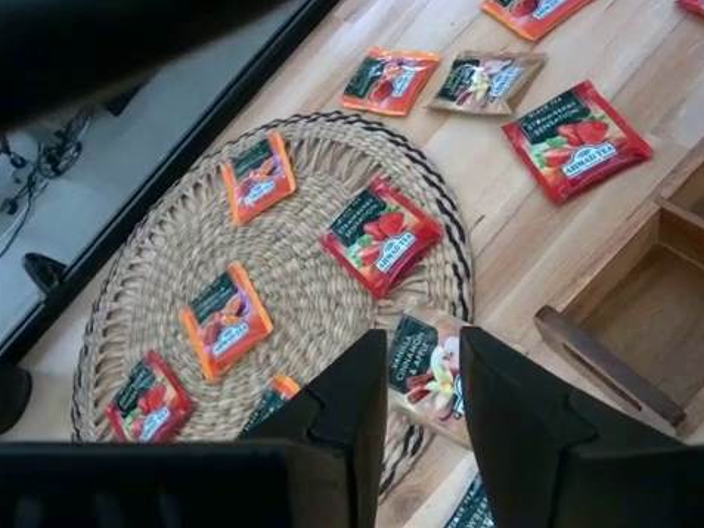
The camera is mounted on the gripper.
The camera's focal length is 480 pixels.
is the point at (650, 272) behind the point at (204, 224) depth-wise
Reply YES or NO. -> NO.
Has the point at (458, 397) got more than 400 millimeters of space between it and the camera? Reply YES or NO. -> NO.
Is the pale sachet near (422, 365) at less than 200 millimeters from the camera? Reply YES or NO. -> NO.
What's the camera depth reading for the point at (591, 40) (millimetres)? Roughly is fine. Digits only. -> 328
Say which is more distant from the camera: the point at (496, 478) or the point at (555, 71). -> point at (555, 71)
